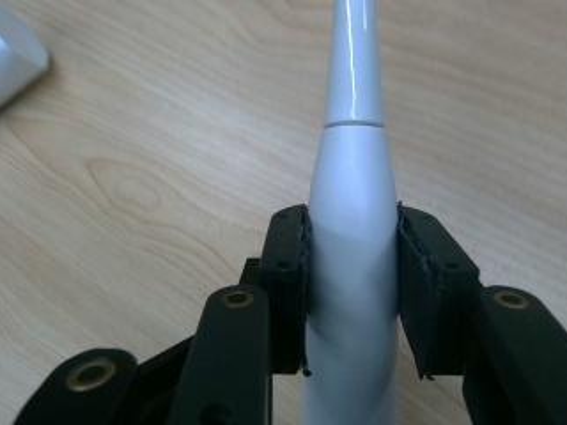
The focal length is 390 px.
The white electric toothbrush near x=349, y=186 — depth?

9 centimeters

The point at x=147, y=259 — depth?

18 centimeters

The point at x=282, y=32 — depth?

19 centimeters

